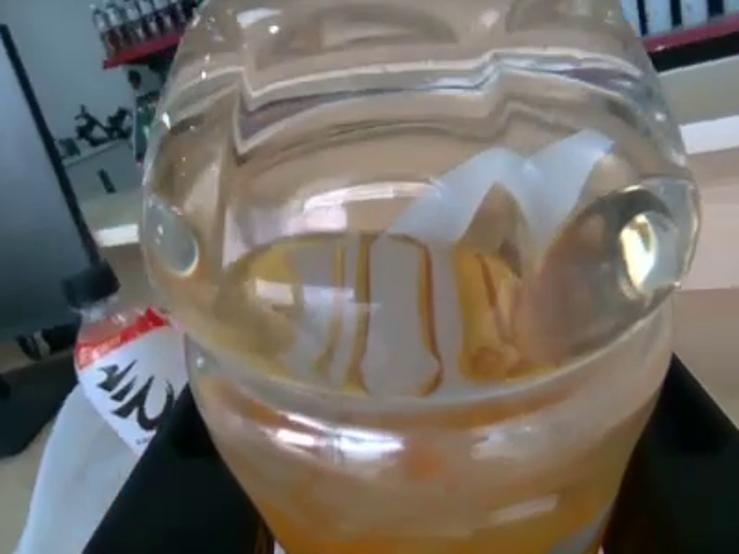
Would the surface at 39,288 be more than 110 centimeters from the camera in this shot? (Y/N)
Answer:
N.
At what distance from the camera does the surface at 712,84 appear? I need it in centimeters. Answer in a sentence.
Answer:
In camera coordinates, the surface at 712,84 has a depth of 40.3 centimeters.
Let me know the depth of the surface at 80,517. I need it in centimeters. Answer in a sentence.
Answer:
The camera is separated from the surface at 80,517 by 40.8 centimeters.
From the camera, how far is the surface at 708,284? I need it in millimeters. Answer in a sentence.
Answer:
From where the picture was taken, the surface at 708,284 is about 502 millimeters away.
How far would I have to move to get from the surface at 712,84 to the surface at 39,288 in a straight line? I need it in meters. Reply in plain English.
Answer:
Straight-line distance, the surface at 712,84 to the surface at 39,288: 0.634 meters.
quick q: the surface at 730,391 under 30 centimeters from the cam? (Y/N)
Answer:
N.
